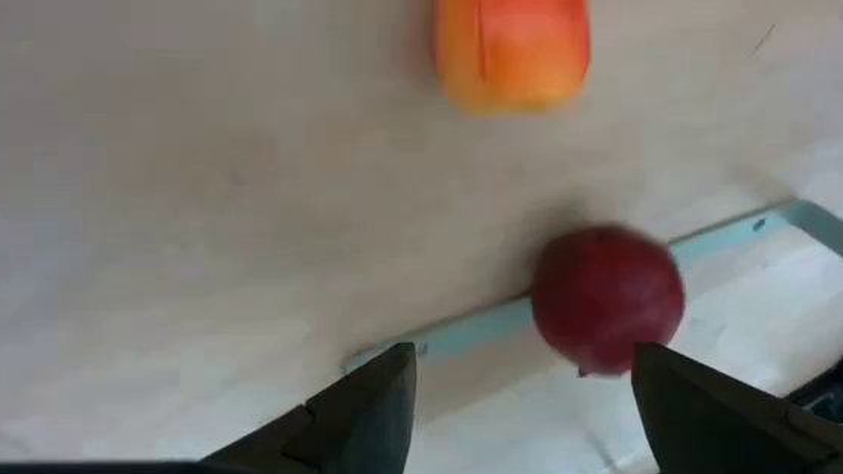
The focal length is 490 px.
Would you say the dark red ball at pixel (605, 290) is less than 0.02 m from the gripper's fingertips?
nope
